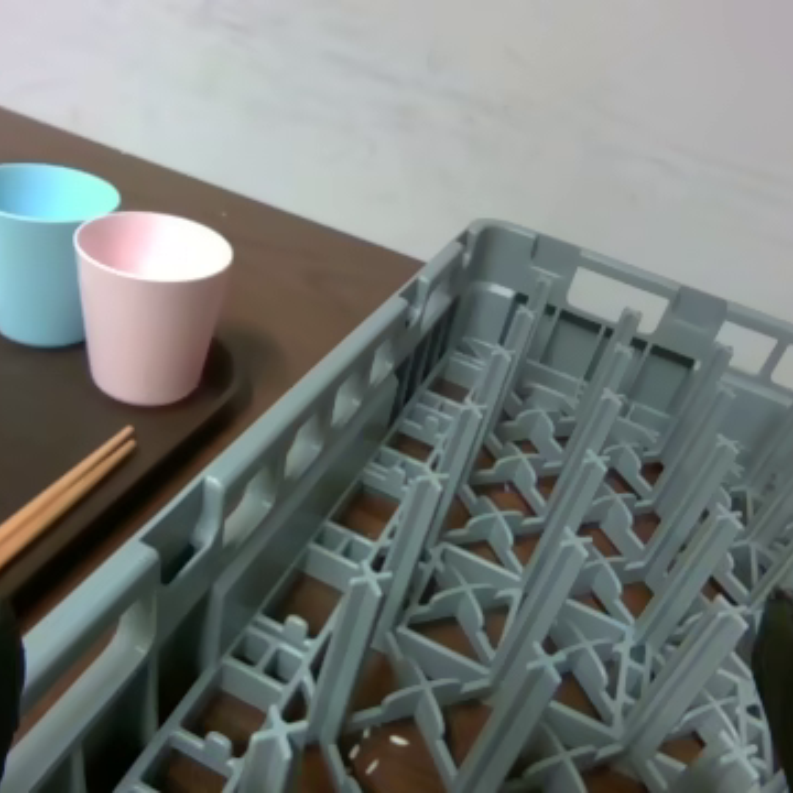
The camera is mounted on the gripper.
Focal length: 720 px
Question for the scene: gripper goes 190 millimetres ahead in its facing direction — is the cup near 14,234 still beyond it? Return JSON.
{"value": true}
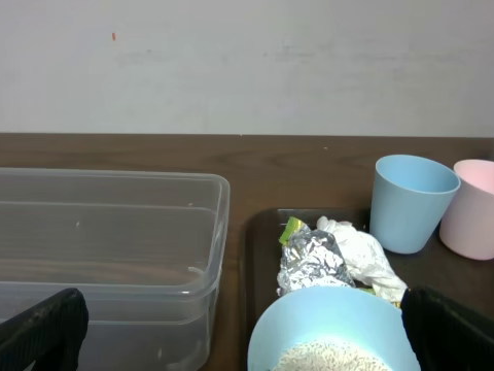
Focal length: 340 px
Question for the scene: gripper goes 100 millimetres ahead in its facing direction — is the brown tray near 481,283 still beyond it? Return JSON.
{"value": true}
